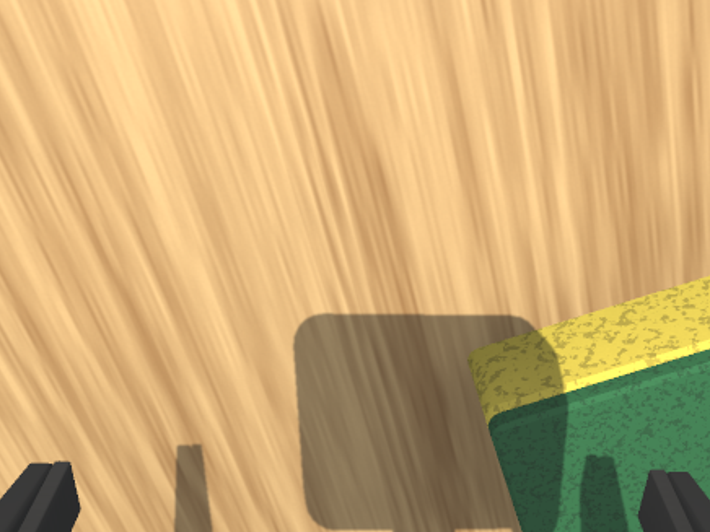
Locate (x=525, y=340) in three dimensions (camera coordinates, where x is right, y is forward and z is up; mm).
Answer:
(42, 188, -18)

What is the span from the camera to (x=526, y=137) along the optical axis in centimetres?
17.1

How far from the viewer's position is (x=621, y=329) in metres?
0.18

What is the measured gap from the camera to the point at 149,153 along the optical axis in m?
0.17

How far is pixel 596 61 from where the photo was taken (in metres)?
0.17

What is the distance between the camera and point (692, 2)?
16.0 cm

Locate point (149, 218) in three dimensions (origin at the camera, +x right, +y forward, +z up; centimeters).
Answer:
(-4.6, 17.6, 1.0)

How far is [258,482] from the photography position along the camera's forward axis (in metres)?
0.21

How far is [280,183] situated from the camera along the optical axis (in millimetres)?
174

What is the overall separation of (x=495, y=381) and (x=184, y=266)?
77mm

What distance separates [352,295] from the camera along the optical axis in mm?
186

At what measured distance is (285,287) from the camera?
0.18 meters

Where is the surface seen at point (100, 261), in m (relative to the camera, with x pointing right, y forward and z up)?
(-0.058, 0.180, 0.001)
